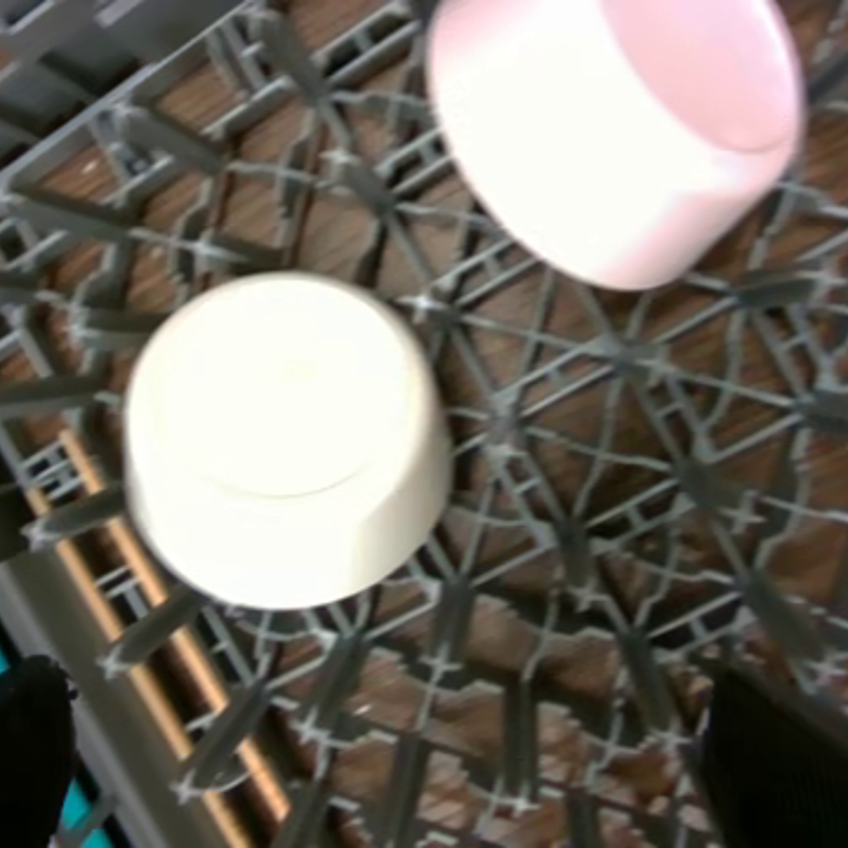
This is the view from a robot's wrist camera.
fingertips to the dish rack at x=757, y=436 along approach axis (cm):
19.7
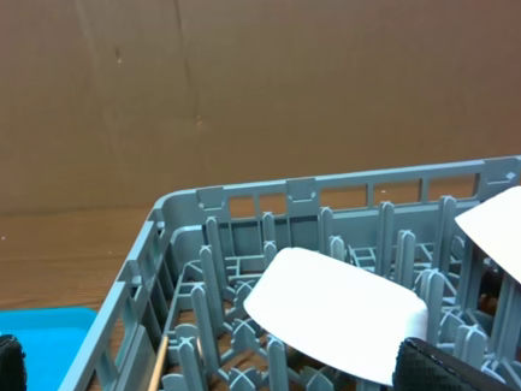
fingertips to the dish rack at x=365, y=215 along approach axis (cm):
29.4
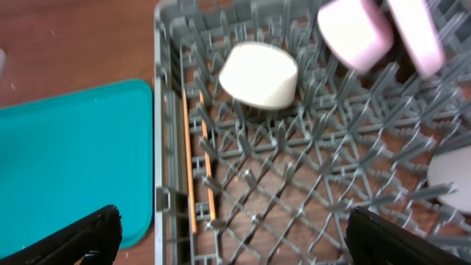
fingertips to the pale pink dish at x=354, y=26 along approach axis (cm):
26.4
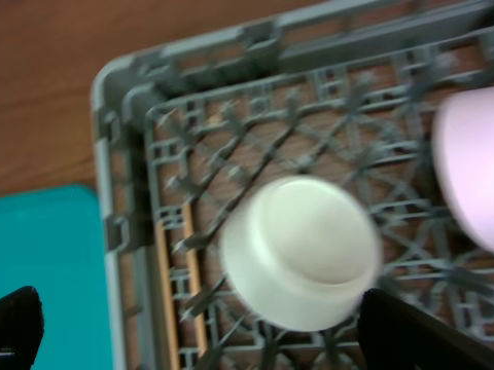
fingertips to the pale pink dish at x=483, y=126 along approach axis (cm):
12.6
